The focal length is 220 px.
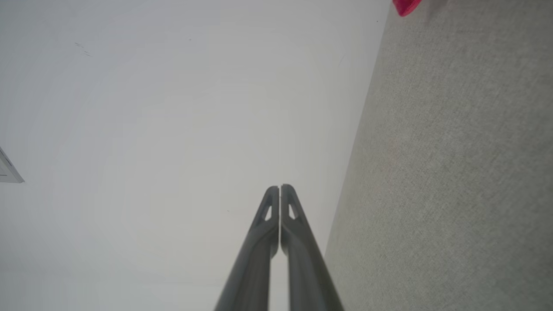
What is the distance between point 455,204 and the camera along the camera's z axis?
164 mm

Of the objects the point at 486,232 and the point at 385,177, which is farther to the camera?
the point at 385,177

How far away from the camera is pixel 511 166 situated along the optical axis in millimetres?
125

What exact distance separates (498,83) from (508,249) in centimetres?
10.4

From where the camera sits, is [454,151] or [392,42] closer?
[454,151]

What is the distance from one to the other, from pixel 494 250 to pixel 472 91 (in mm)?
110

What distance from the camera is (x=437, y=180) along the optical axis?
18.3cm

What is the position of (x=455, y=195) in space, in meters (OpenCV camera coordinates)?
(0.138, 0.031, 0.164)

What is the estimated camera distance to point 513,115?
12.4cm

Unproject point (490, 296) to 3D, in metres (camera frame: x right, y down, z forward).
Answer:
(0.140, 0.092, 0.133)

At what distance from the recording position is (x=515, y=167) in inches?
4.83

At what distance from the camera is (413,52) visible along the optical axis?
0.752 ft

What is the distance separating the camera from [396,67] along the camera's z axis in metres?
0.262

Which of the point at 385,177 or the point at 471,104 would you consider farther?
the point at 385,177

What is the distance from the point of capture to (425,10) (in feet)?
0.693

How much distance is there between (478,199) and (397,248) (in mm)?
115

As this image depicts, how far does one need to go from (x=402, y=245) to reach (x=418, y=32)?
0.734 ft
